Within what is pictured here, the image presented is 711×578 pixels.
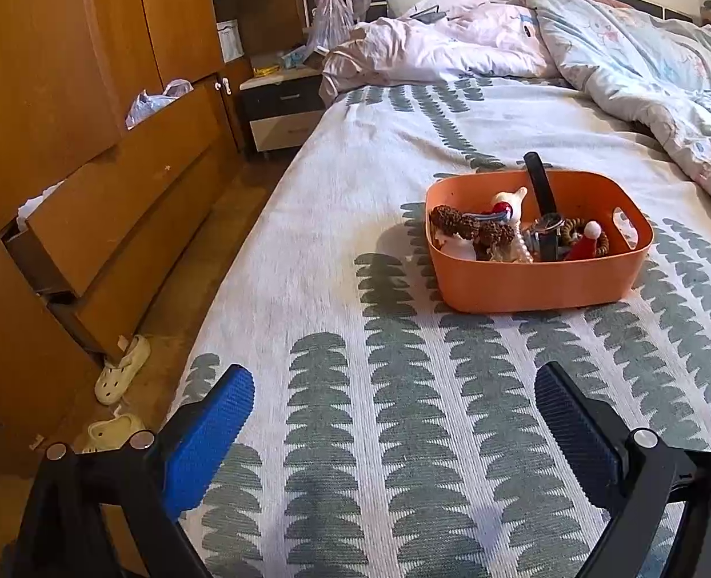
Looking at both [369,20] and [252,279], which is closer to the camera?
[252,279]

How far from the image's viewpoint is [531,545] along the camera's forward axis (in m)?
0.143

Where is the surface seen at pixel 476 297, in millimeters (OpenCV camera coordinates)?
(97, 7, 271)

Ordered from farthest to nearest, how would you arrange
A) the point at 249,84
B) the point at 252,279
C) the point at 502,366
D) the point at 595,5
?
the point at 249,84 > the point at 595,5 > the point at 252,279 > the point at 502,366

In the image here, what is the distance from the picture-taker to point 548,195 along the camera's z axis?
32.0cm

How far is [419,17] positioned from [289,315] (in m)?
1.211

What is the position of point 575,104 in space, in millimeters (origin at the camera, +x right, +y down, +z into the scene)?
(535, -453, 659)

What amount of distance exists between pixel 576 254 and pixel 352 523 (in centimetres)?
27.5

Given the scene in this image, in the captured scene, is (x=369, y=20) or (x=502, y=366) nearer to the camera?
(x=502, y=366)

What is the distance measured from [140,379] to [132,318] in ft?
0.564

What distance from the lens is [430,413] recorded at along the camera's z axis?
231mm

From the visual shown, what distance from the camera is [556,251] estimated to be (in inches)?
11.48

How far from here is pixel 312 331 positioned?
299mm

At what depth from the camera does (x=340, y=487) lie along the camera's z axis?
194 millimetres

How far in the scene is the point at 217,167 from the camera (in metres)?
1.233

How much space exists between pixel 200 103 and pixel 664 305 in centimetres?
129.0

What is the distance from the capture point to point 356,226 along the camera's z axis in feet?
1.305

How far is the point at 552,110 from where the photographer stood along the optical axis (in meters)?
0.630

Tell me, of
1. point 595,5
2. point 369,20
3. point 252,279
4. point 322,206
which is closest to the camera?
point 252,279

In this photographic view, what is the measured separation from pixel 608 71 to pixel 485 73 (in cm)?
36.3

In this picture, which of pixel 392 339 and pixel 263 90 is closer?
pixel 392 339

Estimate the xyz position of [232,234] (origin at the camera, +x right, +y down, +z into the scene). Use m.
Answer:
(-0.467, -0.200, 1.266)

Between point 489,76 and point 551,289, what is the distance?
878mm
